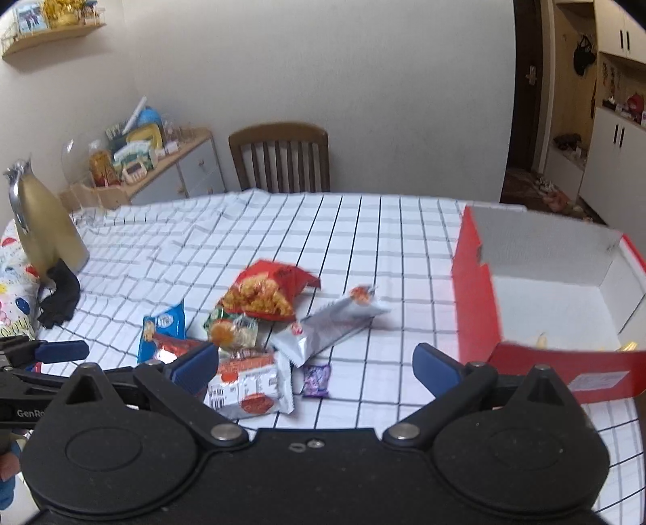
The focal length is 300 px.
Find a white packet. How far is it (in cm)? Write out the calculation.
Pixel: (348, 314)
Endpoints: (283, 353), (374, 296)
Apparent span = sqrt((374 - 283)**2 + (353 - 296)**2) = 107 px
Real span ~ 11.3 cm
Depth = focal length * real span / apparent span = 300 * 11.3 / 107 = 31.7 cm
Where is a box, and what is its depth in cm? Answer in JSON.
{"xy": [559, 285], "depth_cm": 34.2}
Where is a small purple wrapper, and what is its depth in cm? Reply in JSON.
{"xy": [317, 376], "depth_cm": 29.3}
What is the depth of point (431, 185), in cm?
119.9
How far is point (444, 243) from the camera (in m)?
0.45
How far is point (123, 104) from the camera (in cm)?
96.2
